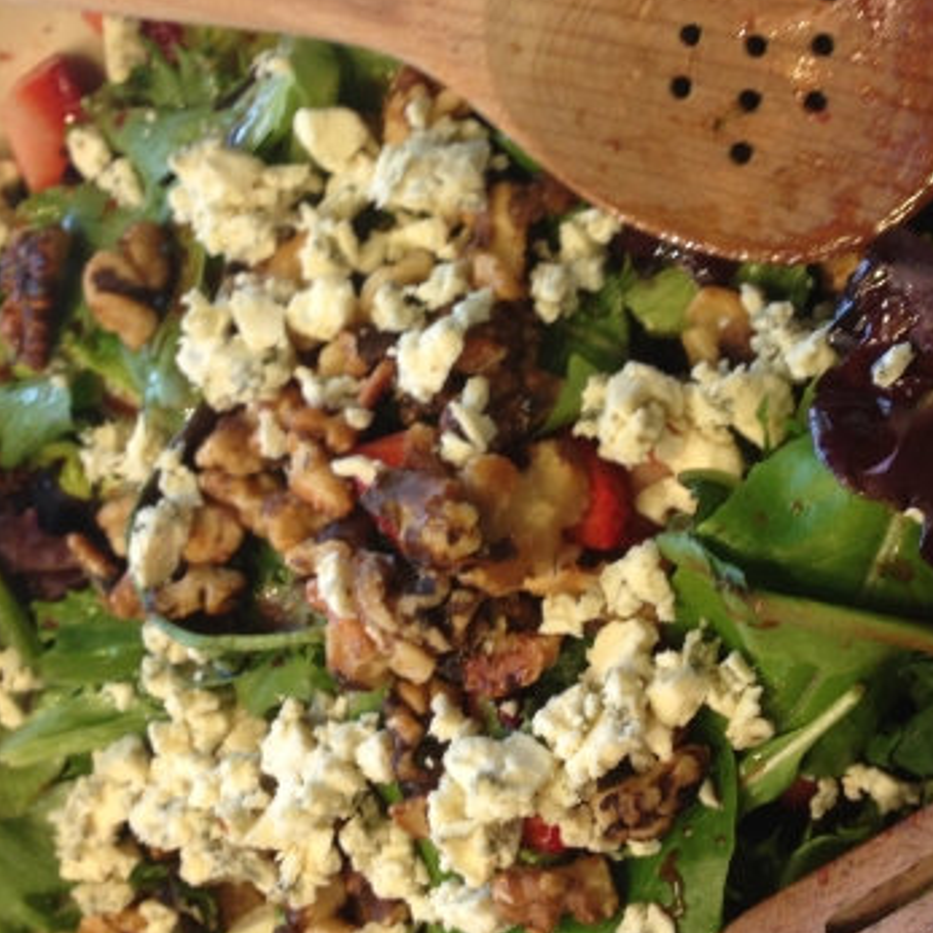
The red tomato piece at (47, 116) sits 14.3 inches from the camera.
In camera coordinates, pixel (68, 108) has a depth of 14.3 inches.
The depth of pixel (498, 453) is 12.8 inches.
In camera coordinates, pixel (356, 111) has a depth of 13.5 inches.
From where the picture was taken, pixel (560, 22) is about 12.3 inches away.
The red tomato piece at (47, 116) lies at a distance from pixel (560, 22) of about 3.6 inches.
